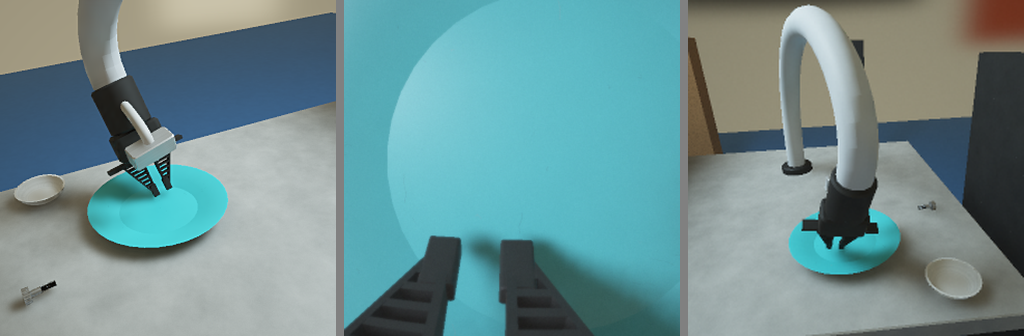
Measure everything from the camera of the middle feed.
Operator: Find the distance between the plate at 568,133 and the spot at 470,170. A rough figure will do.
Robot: 32 mm
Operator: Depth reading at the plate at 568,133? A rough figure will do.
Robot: 90 mm
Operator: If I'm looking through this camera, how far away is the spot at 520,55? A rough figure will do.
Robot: 89 mm
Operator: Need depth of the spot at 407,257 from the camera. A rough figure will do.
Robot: 103 mm
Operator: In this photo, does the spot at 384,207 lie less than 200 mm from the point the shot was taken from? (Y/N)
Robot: Y
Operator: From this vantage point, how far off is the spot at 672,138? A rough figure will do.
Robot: 85 mm
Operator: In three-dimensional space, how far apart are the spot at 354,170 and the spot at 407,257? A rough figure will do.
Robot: 37 mm
